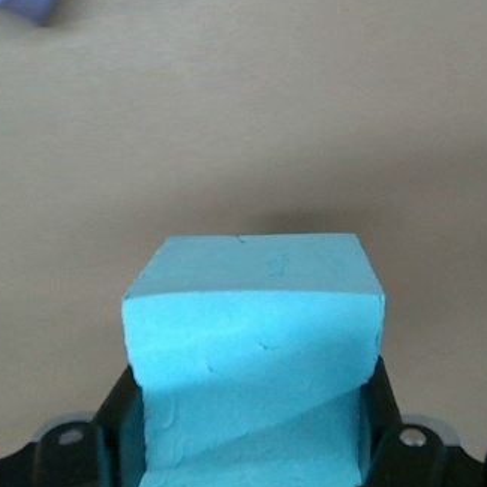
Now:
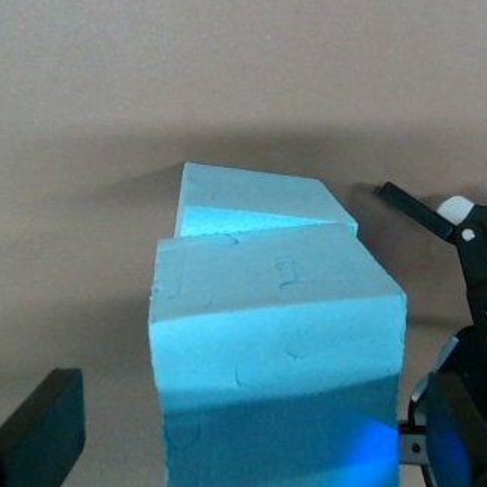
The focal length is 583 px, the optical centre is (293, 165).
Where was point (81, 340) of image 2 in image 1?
out of view
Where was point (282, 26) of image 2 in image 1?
out of view
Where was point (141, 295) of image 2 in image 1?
out of view
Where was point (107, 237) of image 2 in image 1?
out of view
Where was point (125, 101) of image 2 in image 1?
out of view
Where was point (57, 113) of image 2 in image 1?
out of view
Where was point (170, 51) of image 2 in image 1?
out of view
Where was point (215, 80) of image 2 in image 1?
out of view
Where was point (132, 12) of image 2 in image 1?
out of view
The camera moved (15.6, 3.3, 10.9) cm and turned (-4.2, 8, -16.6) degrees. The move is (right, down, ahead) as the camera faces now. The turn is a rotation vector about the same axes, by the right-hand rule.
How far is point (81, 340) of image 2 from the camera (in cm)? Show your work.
In image 1: out of view, so can't triangulate
Depth ≈ 25.2 cm
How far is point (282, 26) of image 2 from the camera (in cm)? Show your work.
In image 1: out of view, so can't triangulate
Depth ≈ 24.0 cm
